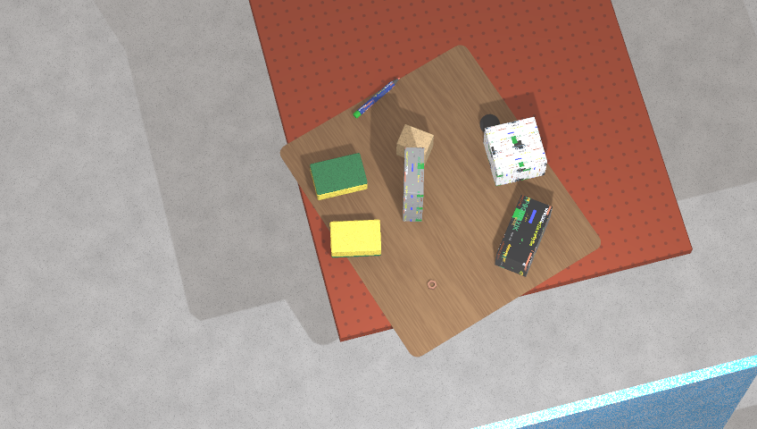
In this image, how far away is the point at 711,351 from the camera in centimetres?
490.5

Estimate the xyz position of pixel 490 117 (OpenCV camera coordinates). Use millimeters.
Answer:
(220, -190, 4255)

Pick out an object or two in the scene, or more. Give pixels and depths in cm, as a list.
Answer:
- sponge (355, 239): 417.3 cm

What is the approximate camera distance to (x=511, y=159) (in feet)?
13.735

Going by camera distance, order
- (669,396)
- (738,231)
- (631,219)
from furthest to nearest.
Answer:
1. (738,231)
2. (631,219)
3. (669,396)

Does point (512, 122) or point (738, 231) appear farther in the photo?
point (738, 231)

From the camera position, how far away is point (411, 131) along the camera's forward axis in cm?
421.9

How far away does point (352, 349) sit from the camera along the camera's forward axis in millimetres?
4906

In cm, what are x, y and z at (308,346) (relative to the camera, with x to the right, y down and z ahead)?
(-15.9, 29.8, 490.8)

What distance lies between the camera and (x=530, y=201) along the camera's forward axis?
13.656ft

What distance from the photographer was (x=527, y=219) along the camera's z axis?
415.0cm

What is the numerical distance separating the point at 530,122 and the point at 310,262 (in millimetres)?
932

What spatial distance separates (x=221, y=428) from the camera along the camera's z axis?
4.844m

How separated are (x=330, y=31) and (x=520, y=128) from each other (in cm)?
44.9

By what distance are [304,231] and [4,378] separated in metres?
0.759

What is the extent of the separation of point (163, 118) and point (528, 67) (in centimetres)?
110.9

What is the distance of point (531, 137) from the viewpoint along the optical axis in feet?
13.786

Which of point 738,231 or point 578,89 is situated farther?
point 738,231
